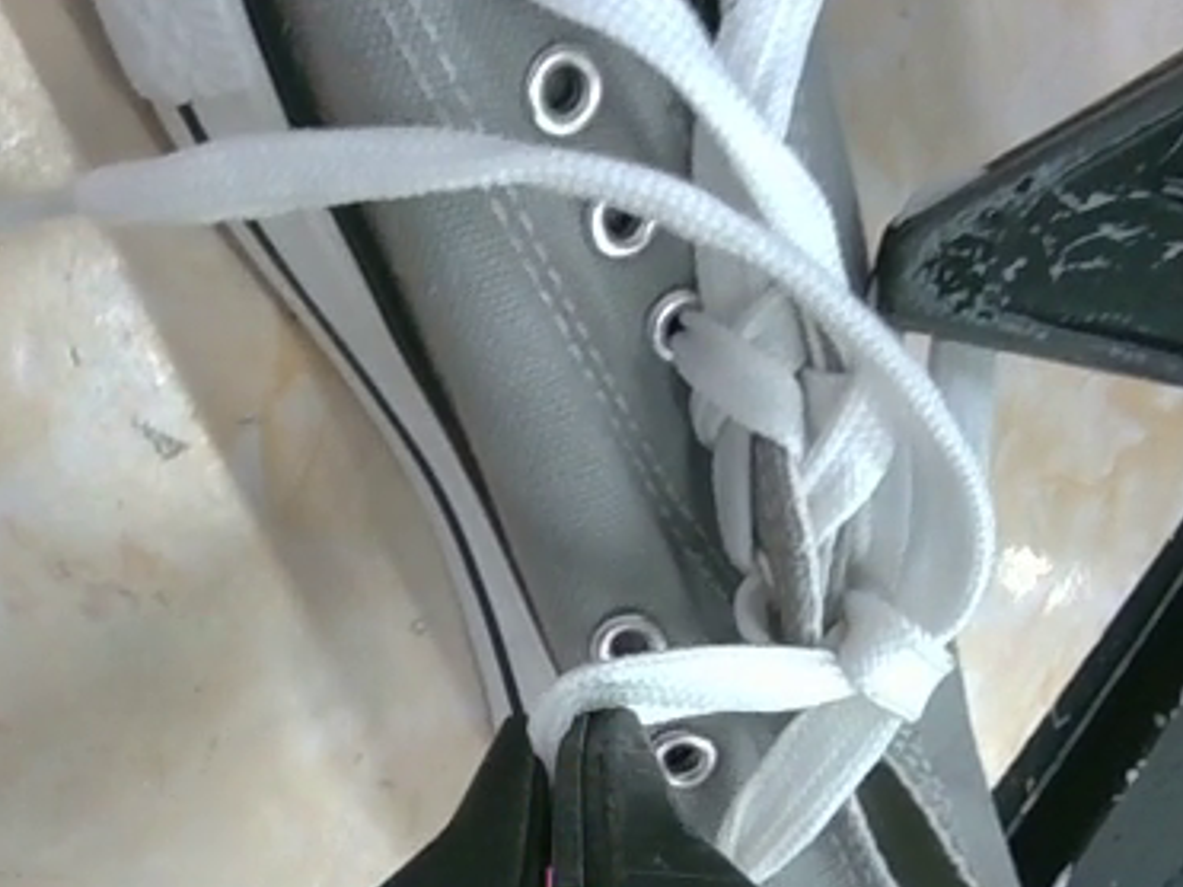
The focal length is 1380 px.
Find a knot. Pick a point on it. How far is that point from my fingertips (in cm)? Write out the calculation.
Where the fingertips would meet: at (574, 745), depth ≈ 14.9 cm
Knot: at (894, 658), depth ≈ 16.5 cm
Ahead = object depth - fingertip depth = 16.5 - 14.9 = 1.6 cm
Right of the fingertips ≈ 3.8 cm
Down from the fingertips ≈ -0.8 cm
Distance = √(ahead² + right² + down²) = √(1.6² + 3.8² + (-0.8)²) = 4.2 cm
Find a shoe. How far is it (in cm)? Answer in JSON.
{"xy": [463, 7], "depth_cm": 13.5}
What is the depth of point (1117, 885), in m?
0.35
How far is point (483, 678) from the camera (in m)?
0.20
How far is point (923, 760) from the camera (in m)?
0.19
